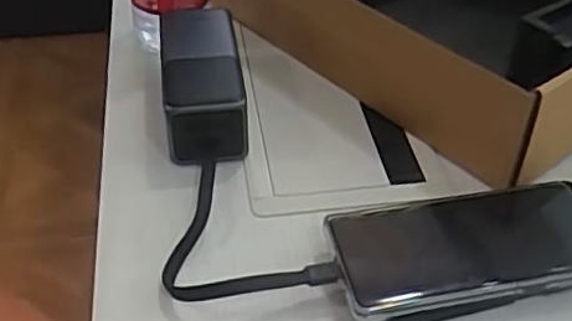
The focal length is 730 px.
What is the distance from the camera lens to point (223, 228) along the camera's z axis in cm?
45.2

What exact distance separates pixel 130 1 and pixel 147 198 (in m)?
0.175

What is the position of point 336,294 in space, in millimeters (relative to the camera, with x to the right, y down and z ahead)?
(29, 75, 411)

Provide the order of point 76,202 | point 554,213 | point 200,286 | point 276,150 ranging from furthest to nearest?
point 76,202 > point 276,150 > point 554,213 > point 200,286

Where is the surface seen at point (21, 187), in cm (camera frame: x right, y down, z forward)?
(-51.3, 5.2, 147.8)

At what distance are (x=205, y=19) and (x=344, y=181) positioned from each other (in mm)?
165

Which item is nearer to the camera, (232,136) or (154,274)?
(154,274)

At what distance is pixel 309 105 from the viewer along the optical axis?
1.767ft

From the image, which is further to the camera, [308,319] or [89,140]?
[89,140]

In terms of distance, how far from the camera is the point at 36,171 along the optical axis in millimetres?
1495

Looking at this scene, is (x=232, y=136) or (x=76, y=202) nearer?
(x=232, y=136)

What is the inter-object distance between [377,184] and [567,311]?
14.1 cm

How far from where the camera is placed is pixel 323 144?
1.670 feet

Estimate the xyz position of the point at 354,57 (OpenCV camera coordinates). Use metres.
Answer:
(0.054, -0.082, 0.579)

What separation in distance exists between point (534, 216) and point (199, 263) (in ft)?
0.658

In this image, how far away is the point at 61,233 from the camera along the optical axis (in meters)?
1.406

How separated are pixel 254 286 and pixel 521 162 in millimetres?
192

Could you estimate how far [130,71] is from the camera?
21.49 inches

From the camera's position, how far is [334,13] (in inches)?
20.60

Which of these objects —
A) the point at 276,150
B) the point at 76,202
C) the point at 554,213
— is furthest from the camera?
the point at 76,202

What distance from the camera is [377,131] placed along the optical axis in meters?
0.536

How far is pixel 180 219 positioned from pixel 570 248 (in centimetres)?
23.0

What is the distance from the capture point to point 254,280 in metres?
0.393
